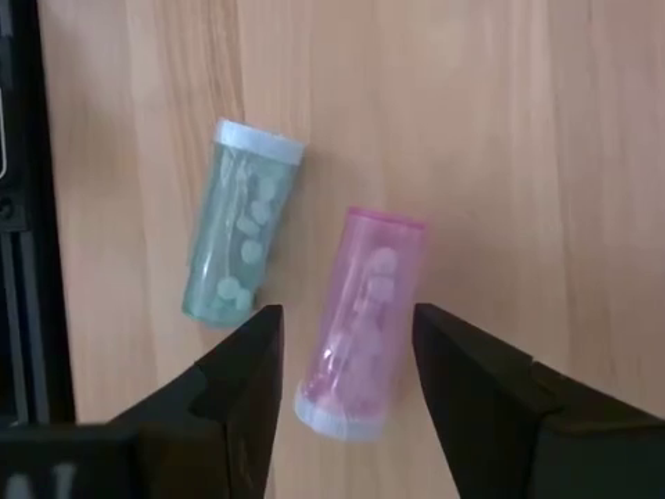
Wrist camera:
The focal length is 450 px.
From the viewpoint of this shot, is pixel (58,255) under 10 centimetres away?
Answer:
no
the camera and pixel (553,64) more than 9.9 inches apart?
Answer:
no
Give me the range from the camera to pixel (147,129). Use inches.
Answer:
6.4 inches
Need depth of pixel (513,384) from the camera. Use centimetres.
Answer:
6.7 centimetres
